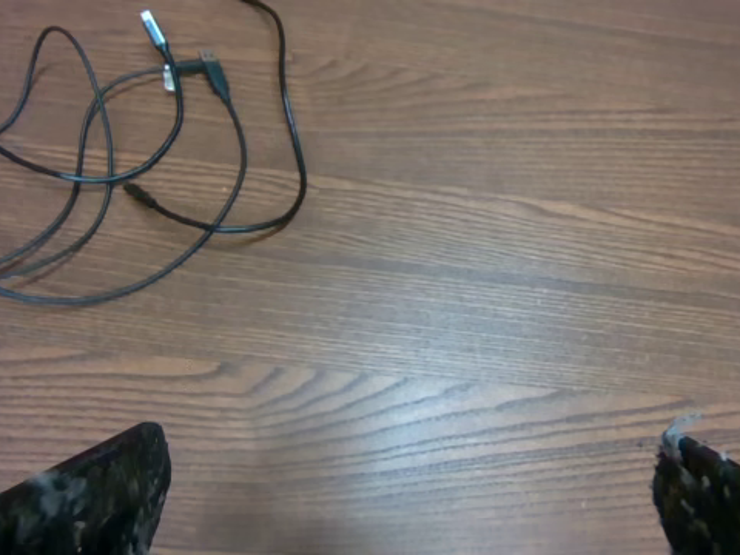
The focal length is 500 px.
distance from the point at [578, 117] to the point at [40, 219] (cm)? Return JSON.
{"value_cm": 46.2}

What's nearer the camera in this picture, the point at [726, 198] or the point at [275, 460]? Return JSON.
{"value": "point at [275, 460]"}

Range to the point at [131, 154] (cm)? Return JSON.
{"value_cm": 42.4}

